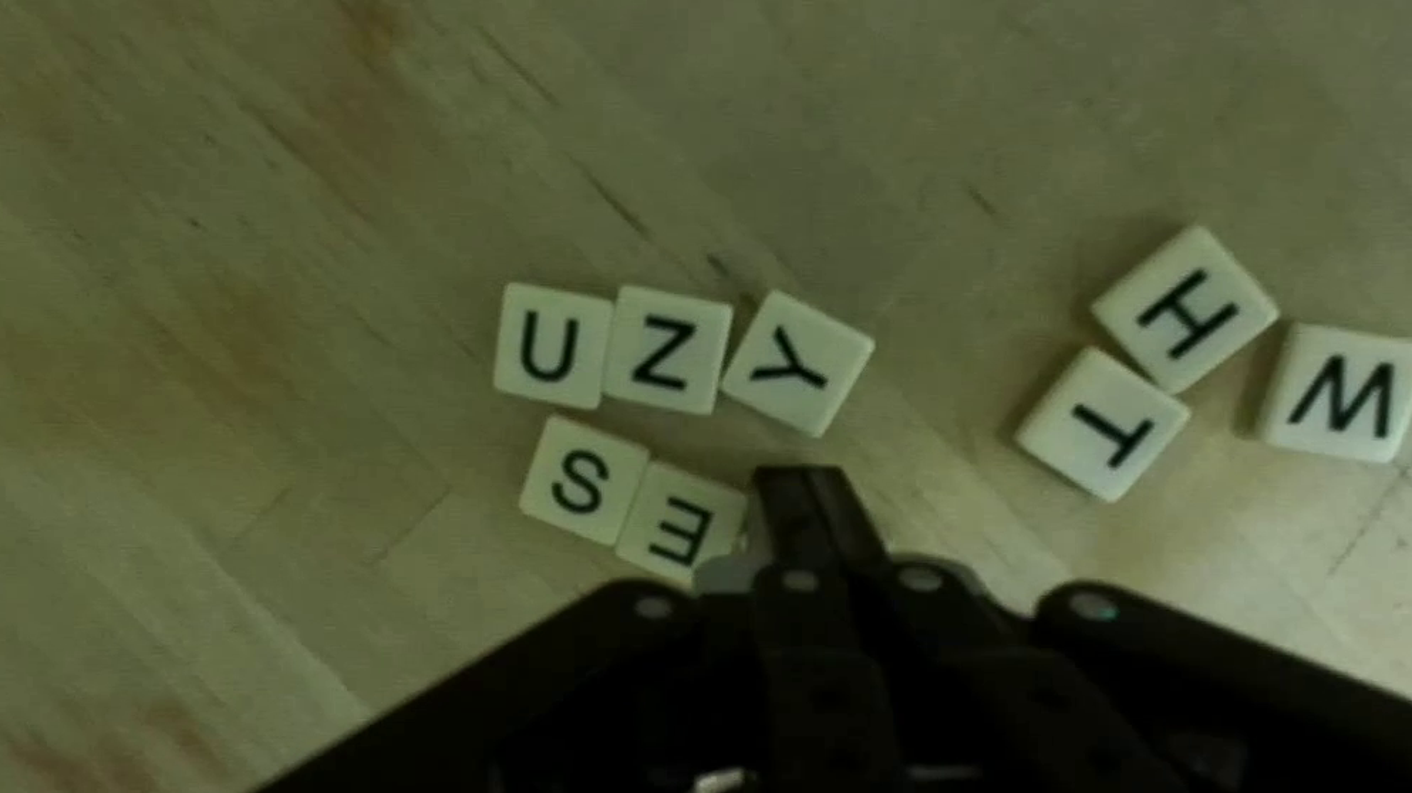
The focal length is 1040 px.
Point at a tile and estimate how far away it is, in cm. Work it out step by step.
Pixel: (1188, 306)
Edges: (1145, 261), (1227, 359)
Size in the image = √((1227 - 1145)² + (359 - 261)²) = 128 px
Real size ≈ 2.0 cm
Depth = focal length · real size / size in the image = 1040 · 2.0 / 128 = 16.2 cm
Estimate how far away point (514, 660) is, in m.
0.110
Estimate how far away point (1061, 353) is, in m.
0.164
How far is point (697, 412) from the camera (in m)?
0.172
